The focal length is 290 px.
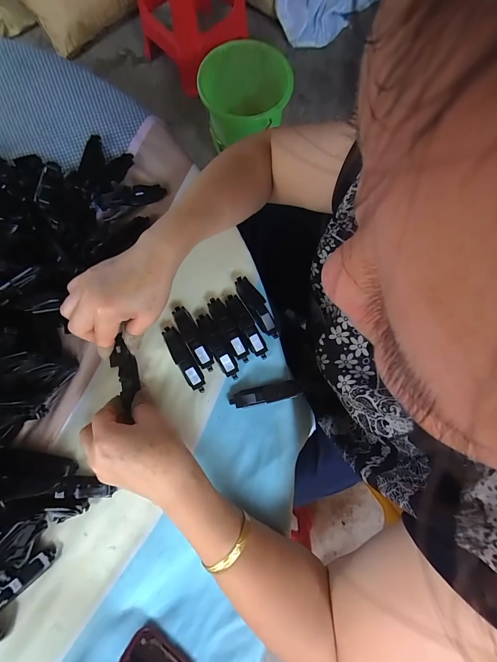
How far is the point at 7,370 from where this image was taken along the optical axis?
27.7 centimetres

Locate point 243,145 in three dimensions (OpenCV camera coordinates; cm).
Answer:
(-0.6, -21.9, 34.7)

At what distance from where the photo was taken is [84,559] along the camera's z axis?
297 mm

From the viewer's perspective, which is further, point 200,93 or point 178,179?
point 200,93

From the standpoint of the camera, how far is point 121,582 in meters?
0.287

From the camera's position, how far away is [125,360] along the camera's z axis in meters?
0.321

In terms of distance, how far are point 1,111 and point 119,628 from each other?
70.8 centimetres

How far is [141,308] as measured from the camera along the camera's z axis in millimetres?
280

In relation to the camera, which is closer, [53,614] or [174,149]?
[53,614]

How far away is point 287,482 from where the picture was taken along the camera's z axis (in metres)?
0.311

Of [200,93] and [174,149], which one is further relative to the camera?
[200,93]

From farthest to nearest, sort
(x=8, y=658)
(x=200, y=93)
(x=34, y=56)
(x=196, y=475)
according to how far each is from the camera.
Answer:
(x=200, y=93)
(x=34, y=56)
(x=8, y=658)
(x=196, y=475)

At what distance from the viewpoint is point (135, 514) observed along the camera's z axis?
0.305 m

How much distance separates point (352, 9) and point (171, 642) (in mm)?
2243

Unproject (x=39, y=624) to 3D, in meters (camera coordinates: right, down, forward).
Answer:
(-0.204, 0.287, 0.288)

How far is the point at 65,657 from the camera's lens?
27.7 cm

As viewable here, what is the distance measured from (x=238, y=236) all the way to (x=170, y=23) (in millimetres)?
1923

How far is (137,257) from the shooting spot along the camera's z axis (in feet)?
0.918

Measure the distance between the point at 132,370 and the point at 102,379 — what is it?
39 mm

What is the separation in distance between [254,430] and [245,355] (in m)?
0.082

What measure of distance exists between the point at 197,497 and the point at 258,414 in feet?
0.359

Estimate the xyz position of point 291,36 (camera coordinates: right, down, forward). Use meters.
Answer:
(0.217, -1.491, 1.491)

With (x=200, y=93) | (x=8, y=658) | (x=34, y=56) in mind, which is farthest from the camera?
(x=200, y=93)
